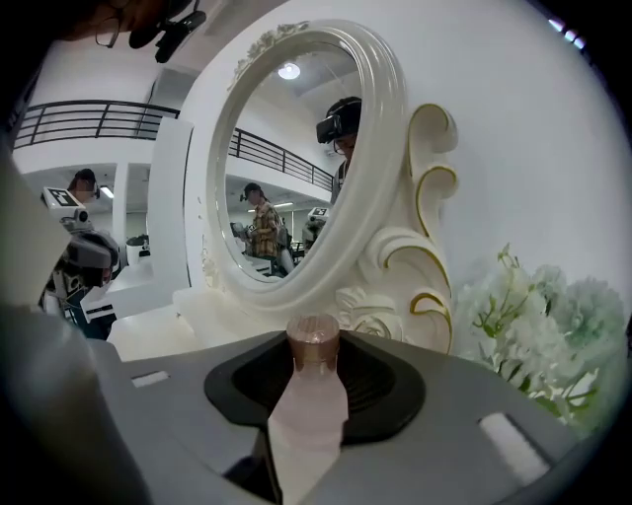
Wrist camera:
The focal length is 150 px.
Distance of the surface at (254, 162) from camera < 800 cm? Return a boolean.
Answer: True
